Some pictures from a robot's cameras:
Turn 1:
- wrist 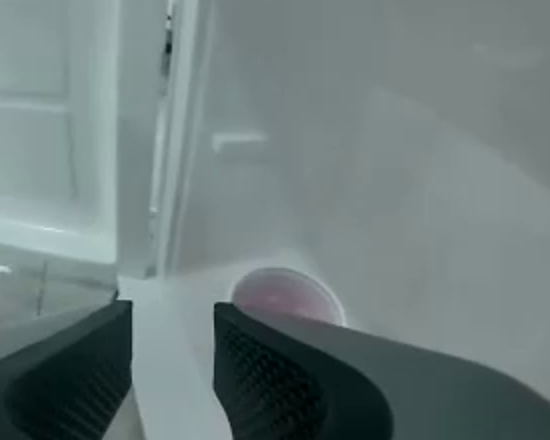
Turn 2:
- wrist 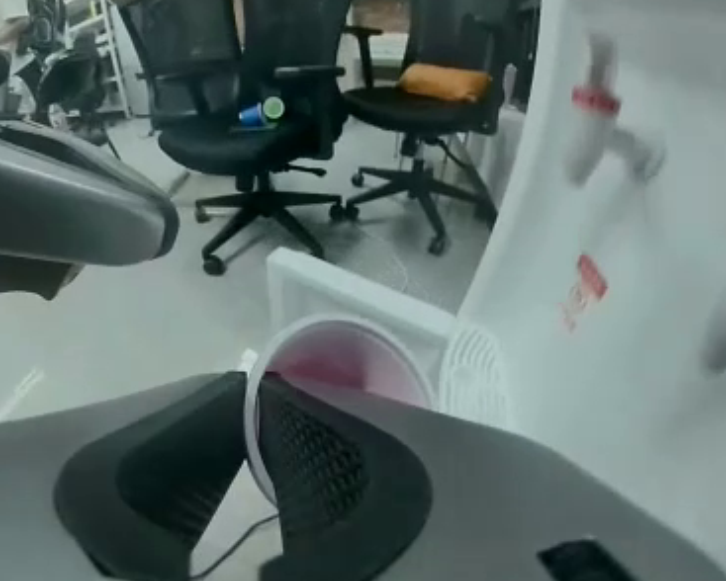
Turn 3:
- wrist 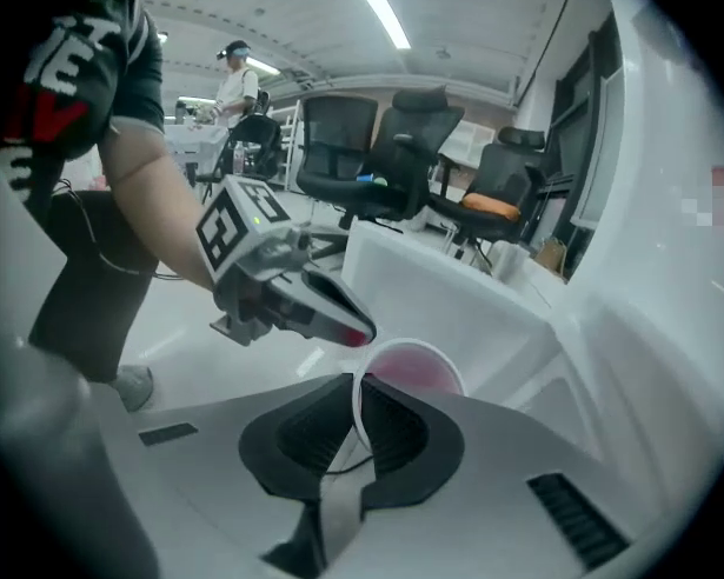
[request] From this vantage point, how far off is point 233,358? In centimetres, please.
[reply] 42.8 centimetres
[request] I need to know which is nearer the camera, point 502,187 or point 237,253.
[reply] Point 237,253
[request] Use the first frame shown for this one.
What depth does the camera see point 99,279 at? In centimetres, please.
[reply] 31.1 centimetres
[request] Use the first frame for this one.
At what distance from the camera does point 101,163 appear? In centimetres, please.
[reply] 23.3 centimetres
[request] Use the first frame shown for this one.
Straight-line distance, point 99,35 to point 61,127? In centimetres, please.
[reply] 9.1 centimetres
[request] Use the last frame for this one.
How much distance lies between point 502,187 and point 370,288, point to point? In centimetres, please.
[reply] 130.4 centimetres
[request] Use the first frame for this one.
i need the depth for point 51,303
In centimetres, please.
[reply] 27.7 centimetres
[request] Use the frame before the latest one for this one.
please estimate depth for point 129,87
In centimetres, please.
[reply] 239.8 centimetres
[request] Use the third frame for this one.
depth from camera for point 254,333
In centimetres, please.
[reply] 18.0 centimetres
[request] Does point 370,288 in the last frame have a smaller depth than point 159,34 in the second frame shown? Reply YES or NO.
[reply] YES
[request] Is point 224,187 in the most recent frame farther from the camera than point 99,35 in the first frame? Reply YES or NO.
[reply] NO
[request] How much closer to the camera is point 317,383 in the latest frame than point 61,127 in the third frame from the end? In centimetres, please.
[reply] 10.6 centimetres
